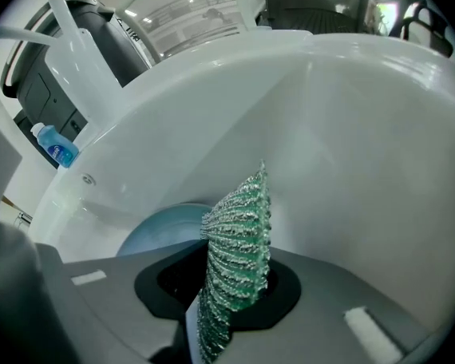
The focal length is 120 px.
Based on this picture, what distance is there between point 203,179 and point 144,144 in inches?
2.57

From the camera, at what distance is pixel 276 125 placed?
0.268ft

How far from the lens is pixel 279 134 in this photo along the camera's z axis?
0.287 ft

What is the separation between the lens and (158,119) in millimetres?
78

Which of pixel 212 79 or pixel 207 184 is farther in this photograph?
pixel 207 184

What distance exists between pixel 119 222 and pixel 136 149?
0.596 ft

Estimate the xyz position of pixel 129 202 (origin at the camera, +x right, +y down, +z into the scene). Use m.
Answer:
(-0.149, 0.031, 0.151)

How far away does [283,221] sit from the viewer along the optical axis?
121mm

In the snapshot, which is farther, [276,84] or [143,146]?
[143,146]

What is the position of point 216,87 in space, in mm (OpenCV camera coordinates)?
(-7, -61, 65)

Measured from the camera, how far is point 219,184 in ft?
0.418

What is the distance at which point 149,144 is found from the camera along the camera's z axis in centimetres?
9.2

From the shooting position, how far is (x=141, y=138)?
0.088m

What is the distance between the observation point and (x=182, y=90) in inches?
2.58

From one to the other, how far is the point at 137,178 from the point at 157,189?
0.026 meters

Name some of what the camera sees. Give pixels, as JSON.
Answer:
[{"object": "green scrubber", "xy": [238, 246]}]

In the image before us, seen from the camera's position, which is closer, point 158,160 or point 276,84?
point 276,84

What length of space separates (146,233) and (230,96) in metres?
0.207
